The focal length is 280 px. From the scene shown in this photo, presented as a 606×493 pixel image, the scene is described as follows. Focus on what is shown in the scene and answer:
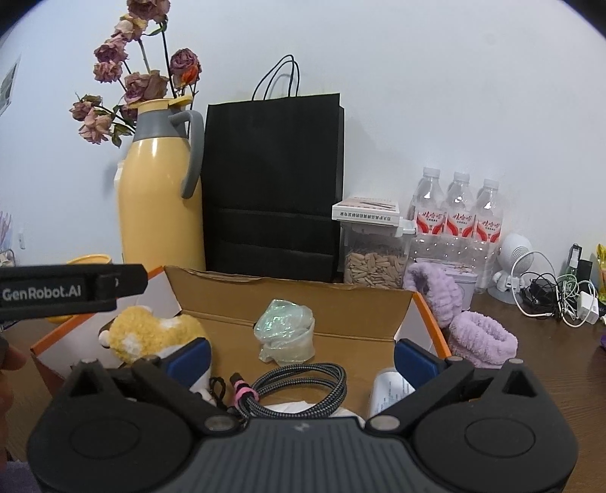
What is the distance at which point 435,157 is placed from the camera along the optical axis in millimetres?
467

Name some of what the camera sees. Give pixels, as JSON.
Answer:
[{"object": "brown wooden desk", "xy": [549, 363]}, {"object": "pink tie", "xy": [242, 390]}]

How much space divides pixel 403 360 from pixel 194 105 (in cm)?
66.4

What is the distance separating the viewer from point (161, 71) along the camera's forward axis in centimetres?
50.9

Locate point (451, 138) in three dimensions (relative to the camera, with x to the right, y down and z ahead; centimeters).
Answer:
(28.6, -26.0, 44.6)

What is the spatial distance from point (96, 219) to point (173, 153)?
1.973 feet

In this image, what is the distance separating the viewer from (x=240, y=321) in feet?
1.162

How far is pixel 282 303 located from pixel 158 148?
0.282 meters

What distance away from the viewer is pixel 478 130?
0.423 metres

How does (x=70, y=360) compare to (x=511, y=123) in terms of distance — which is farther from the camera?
(x=511, y=123)

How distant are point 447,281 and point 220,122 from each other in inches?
18.05

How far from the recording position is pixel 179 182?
355 millimetres

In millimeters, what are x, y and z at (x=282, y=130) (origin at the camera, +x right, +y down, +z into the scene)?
(-35, -234, 419)

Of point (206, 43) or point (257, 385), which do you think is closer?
point (257, 385)

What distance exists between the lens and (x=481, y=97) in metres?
0.396

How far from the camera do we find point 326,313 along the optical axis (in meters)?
0.327

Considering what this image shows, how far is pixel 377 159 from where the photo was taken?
49.7cm

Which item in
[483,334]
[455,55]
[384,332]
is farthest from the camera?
[455,55]
